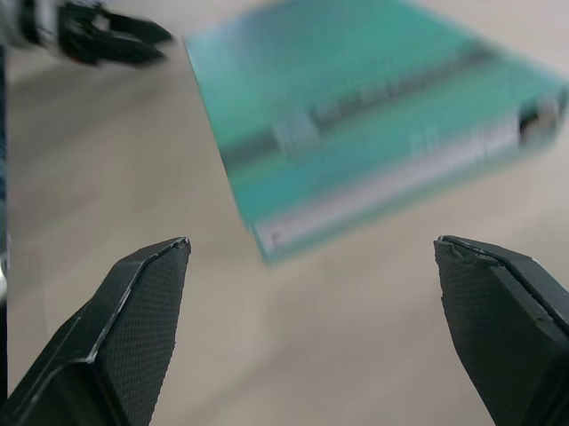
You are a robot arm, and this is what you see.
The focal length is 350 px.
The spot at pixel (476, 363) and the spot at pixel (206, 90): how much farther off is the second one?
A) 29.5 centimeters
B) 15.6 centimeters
B)
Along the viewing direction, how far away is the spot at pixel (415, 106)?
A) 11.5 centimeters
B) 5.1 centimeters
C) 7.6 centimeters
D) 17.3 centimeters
D)
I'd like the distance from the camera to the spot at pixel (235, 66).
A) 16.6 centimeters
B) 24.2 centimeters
B)
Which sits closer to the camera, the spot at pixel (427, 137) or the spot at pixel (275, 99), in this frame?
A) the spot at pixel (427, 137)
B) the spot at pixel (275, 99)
A)
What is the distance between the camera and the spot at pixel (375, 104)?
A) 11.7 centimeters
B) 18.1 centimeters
B)
